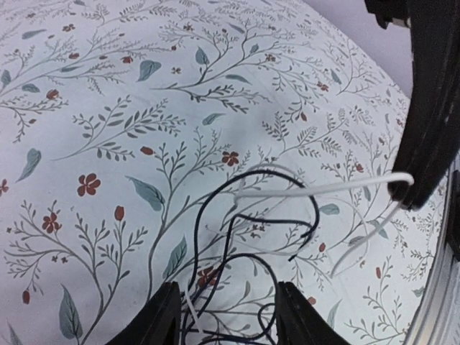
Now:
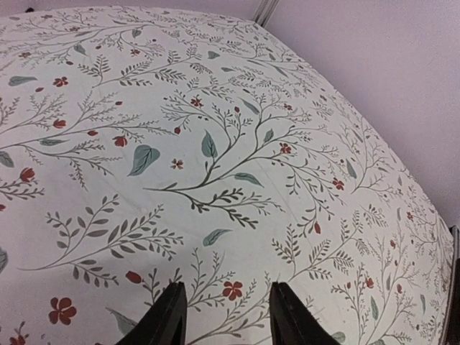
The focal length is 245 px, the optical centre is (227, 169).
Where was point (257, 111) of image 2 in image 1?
[243, 31]
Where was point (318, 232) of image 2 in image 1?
[305, 120]
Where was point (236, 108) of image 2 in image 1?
[223, 29]
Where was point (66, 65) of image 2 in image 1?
[70, 16]
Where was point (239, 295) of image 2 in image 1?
[236, 162]
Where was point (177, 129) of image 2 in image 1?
[174, 47]
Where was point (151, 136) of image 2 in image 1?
[152, 54]
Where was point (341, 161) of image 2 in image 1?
[326, 70]
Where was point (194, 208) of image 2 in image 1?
[193, 99]
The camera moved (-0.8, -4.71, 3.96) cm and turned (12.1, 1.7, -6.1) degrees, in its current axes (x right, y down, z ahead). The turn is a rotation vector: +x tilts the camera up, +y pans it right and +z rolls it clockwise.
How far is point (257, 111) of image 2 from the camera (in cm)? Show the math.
Match in image 1: (243, 31)
Lens distortion: too large to triangulate
Depth ≈ 28.2 cm
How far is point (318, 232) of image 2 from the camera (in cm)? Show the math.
Match in image 1: (305, 120)
Lens distortion: too large to triangulate
Depth ≈ 20.4 cm
